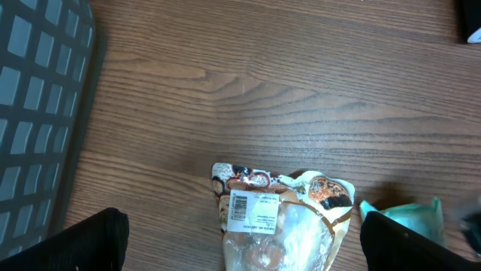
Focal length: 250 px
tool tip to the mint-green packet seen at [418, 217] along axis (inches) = 4
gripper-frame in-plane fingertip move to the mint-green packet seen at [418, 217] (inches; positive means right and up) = (7, -4)
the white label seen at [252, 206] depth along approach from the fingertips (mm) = 114
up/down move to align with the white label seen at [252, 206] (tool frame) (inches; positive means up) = -4
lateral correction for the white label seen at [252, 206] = right
